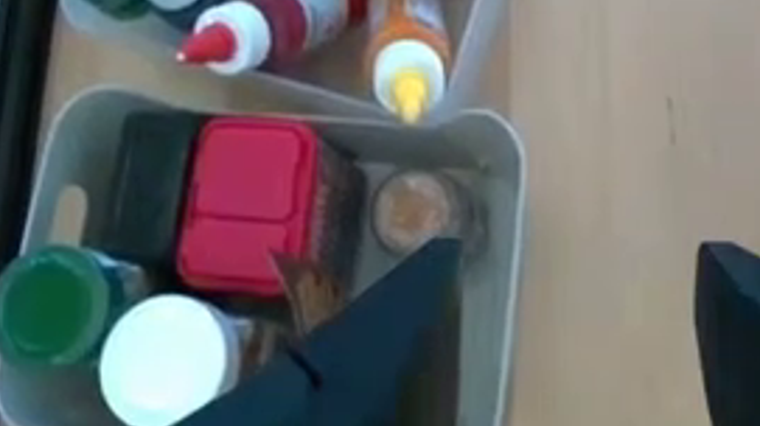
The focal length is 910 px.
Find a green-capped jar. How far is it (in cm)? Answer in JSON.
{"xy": [54, 298], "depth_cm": 31.4}
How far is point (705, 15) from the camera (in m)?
0.431
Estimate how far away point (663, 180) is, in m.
0.411
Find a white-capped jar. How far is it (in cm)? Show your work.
Position in the image: (169, 362)
Edge pixels: (107, 407), (225, 312)
Span in pixels = sqrt((225 - 107)^2 + (407 - 312)^2) = 151 px
Actual span: about 4.9 cm
Distance from the camera = focal length * actual span / span in pixels = 910 * 4.9 / 151 = 29.5 cm
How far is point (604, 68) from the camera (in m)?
0.430
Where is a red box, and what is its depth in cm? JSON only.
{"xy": [250, 205], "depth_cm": 34.3}
